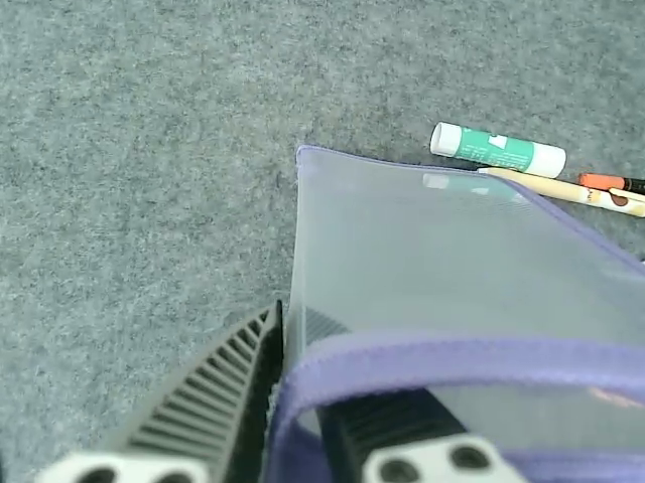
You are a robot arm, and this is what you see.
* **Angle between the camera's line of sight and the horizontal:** 76°
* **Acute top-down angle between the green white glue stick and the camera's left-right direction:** 11°
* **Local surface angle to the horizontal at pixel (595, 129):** 0°
